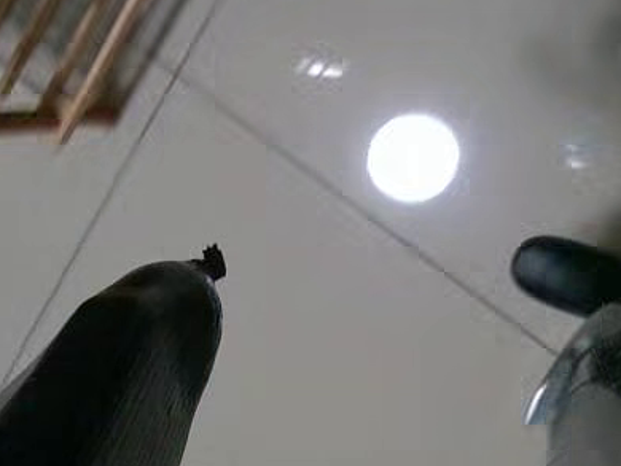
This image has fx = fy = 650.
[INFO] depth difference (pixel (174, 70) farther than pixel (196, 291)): 0.612 m
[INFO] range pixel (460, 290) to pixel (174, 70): 0.385 m
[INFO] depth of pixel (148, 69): 0.712 m
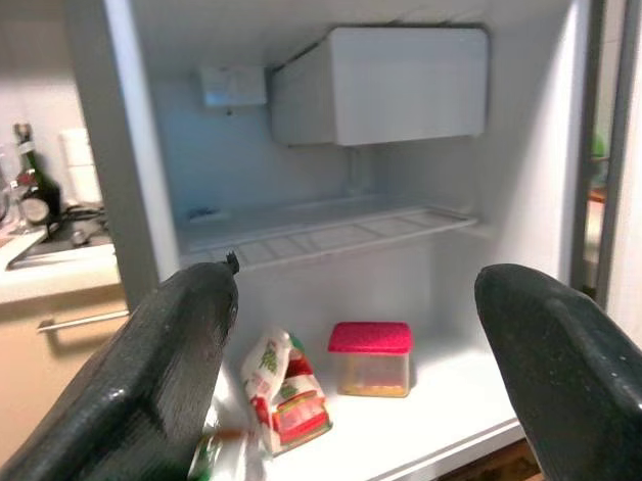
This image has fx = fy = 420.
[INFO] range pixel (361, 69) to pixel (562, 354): 0.364 m
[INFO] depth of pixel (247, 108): 0.571 m
